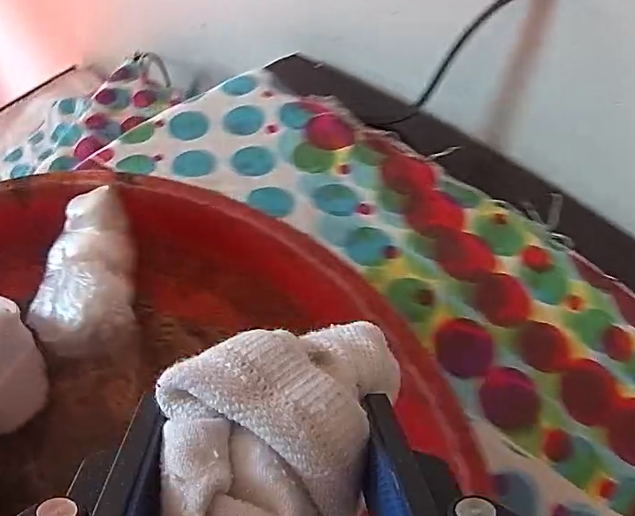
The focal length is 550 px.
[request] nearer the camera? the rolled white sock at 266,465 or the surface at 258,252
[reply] the rolled white sock at 266,465
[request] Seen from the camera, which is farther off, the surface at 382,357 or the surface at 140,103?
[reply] the surface at 140,103
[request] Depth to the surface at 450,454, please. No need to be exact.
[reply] 17cm
